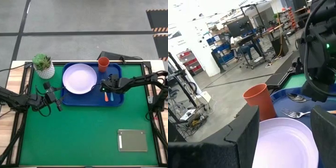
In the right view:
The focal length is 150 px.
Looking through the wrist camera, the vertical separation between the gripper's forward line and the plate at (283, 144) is 8.4 inches down.
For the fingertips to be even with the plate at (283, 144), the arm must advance 8.2 inches.
